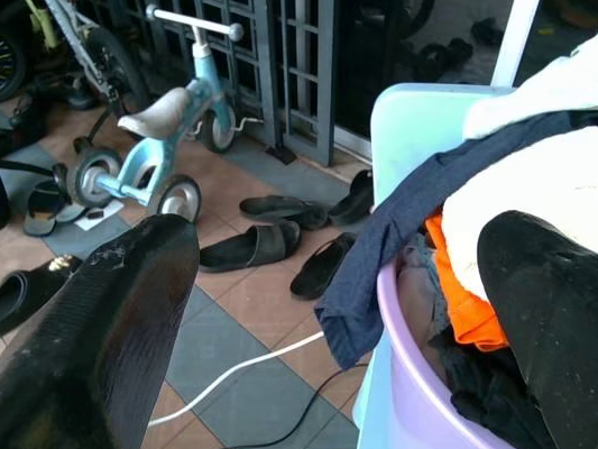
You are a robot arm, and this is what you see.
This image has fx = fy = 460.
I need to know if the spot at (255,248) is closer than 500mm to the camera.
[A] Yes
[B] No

B

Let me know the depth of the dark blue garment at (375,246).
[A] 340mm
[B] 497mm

A

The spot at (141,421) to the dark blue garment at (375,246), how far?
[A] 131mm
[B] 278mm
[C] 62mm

B

